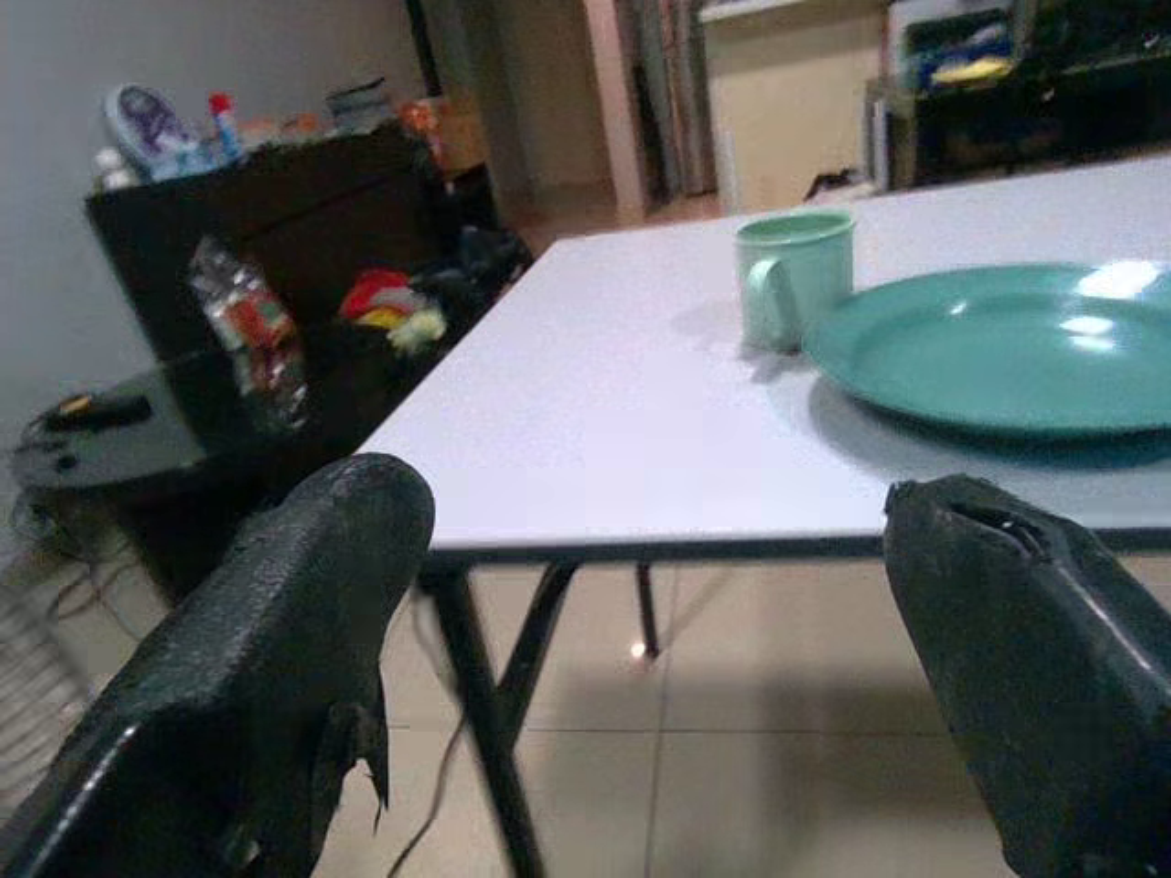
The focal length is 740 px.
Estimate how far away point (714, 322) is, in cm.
54.7
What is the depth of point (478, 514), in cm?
37.3
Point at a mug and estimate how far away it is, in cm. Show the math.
Position in the image: (794, 256)
Opposite edges: (740, 280), (851, 280)
Size in the image = 851 − 740 = 111 px
Real size ≈ 7.0 cm
Distance = focal length × real size ÷ size in the image = 740 × 7.0 ÷ 111 = 46.7 cm
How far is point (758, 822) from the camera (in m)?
0.86
